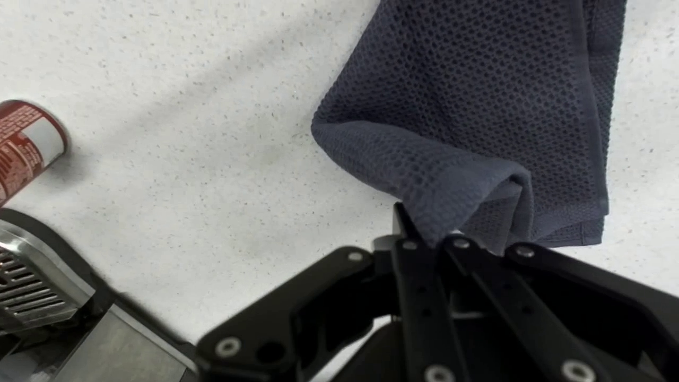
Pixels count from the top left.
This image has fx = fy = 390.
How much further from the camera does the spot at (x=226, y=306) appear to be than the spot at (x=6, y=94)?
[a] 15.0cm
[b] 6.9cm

a

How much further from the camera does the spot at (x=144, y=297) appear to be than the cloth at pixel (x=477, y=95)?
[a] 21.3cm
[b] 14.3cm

a

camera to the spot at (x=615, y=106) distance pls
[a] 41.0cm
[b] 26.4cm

b

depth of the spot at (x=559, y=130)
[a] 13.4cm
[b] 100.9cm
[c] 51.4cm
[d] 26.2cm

d

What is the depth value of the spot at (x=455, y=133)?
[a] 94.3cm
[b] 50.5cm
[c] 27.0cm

c

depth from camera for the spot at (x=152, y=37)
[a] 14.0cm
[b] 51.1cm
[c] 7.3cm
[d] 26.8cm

d

